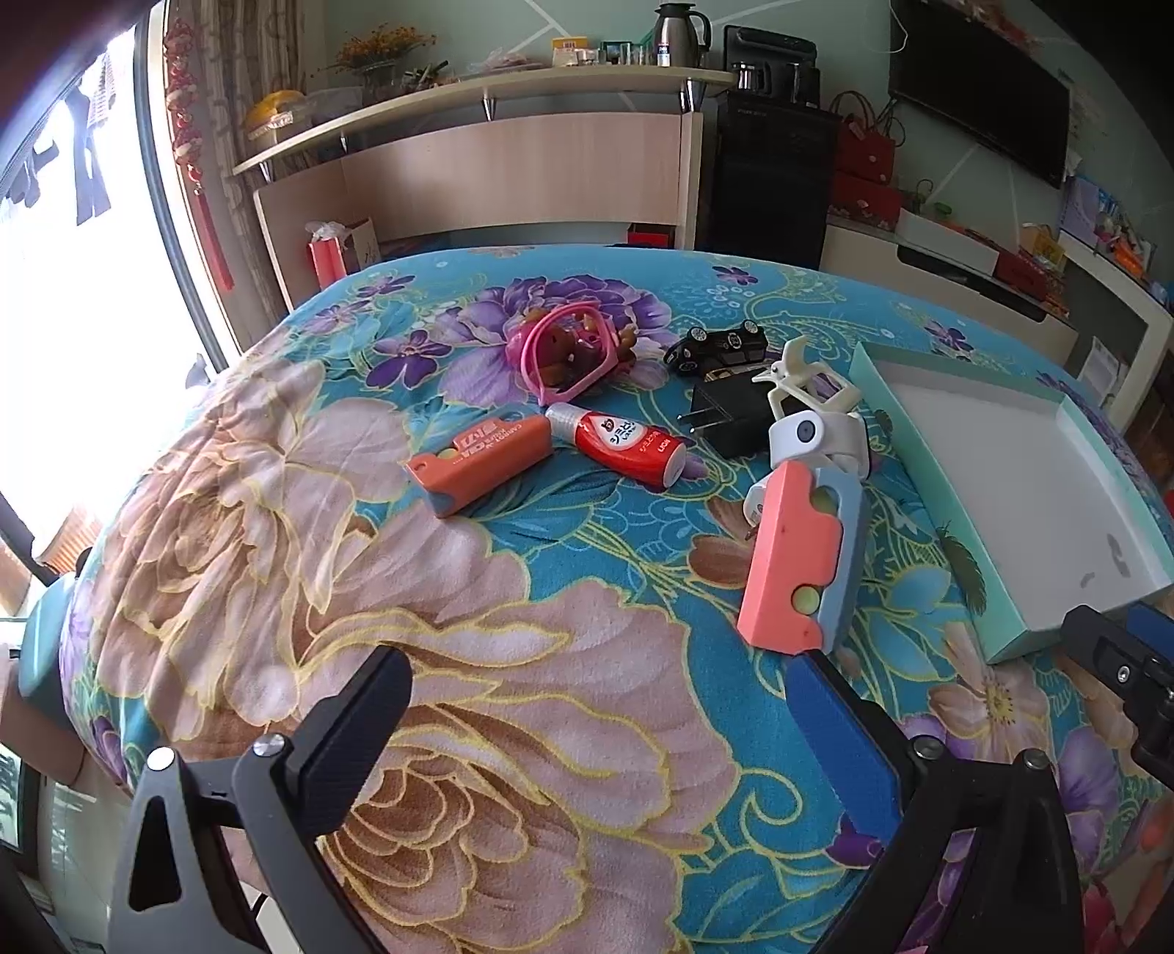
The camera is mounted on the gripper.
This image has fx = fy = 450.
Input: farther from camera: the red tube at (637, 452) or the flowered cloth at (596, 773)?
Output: The red tube.
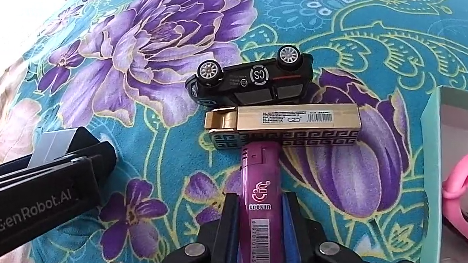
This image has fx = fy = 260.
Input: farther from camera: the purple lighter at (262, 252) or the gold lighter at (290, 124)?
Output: The gold lighter.
